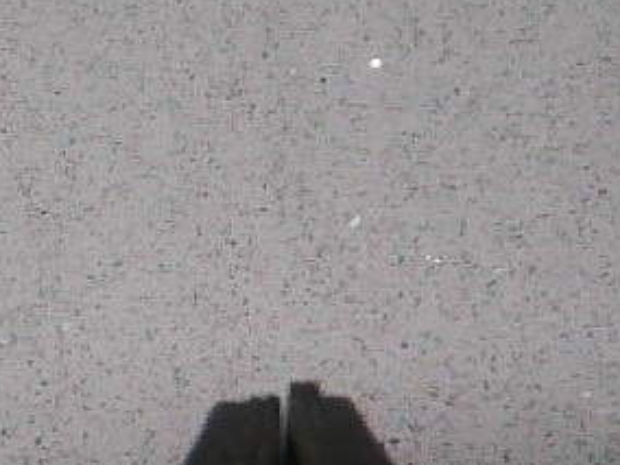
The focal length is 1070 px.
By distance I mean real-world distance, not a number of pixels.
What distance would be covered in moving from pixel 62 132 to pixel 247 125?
0.083m

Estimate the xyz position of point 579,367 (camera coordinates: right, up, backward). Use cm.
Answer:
(9.3, -4.7, -37.6)

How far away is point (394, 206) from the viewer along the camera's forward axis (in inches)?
16.39

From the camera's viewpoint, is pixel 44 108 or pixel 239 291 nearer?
pixel 239 291

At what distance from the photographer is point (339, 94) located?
44.4 centimetres

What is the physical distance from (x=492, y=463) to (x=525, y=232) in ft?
0.289

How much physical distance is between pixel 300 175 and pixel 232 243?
3.9 cm

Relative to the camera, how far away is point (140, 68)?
0.469 m

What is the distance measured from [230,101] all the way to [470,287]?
0.132 metres

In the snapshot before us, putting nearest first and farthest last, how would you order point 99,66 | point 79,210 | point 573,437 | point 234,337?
point 573,437
point 234,337
point 79,210
point 99,66

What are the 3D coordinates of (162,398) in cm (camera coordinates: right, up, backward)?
(-5.5, -6.2, -39.7)

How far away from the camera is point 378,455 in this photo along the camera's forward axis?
4.18 inches

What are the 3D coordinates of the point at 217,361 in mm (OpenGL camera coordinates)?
(-35, -48, -400)

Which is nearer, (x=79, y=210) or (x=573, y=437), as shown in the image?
(x=573, y=437)

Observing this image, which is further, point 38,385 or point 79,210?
point 79,210

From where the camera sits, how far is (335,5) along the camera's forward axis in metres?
0.465

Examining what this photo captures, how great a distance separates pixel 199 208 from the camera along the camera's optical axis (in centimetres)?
43.1

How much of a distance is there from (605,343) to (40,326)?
21.4 cm

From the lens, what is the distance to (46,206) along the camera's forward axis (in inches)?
17.51

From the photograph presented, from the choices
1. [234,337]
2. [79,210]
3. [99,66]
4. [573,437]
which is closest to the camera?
[573,437]

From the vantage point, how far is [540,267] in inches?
15.53

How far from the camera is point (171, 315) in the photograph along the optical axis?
0.412 m
